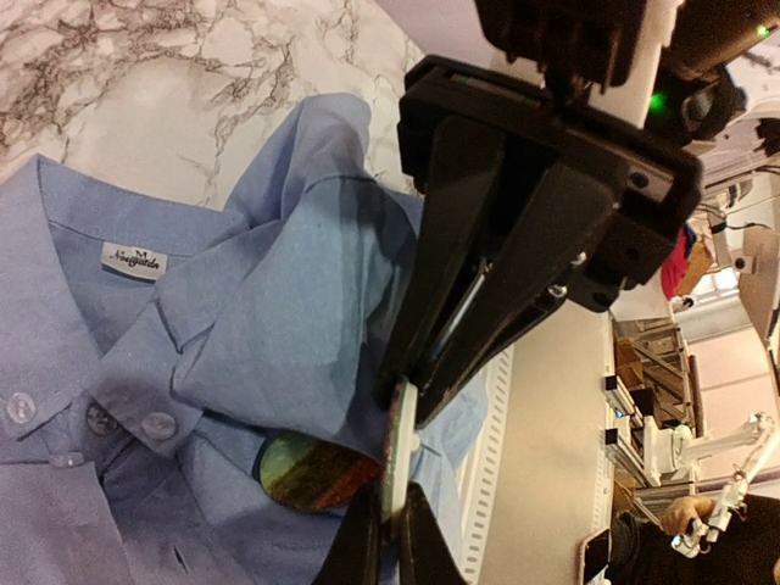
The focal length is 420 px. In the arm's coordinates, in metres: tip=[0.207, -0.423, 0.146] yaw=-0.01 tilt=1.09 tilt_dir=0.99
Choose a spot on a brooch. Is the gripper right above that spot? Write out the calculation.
Brooch: at (319, 478)
Where the gripper would land: (337, 495)
Offset right in the image ≈ -0.005 m
Offset up in the image ≈ 0.005 m
Image right, in the arm's axes = (cos(yaw), sin(yaw)) = (cos(-0.01), sin(-0.01)) = (1.000, -0.010)
Image up, in the arm's axes = (-sin(yaw), cos(yaw)) = (0.010, 1.000)
Move = offset right * image right + offset up * image up = -0.005 * (1.000, -0.010) + 0.005 * (0.010, 1.000) = (-0.005, 0.005) m
Goal = tip + move = (0.207, -0.423) + (-0.005, 0.005) = (0.202, -0.418) m
Length of the move = sqrt((-0.005)^2 + 0.005^2) = 0.007 m
Lined up (within 0.02 m)? 0.007 < 0.02, so yes
